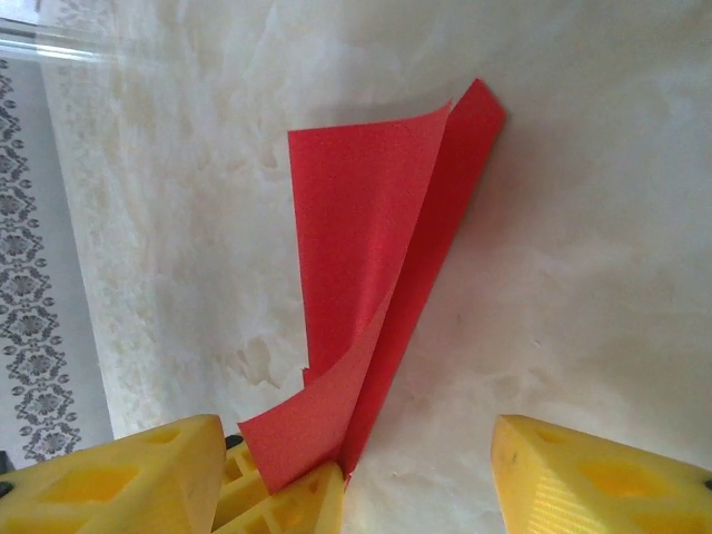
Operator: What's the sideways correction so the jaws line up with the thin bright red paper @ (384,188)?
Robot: Right 0.3 inches
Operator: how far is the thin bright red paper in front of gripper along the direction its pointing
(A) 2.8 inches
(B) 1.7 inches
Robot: (A) 2.8 inches
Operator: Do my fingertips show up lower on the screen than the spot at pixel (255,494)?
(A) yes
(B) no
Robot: (B) no
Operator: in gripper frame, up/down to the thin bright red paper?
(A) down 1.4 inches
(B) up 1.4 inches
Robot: (B) up 1.4 inches
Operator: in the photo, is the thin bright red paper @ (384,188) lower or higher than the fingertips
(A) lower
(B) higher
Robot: (B) higher
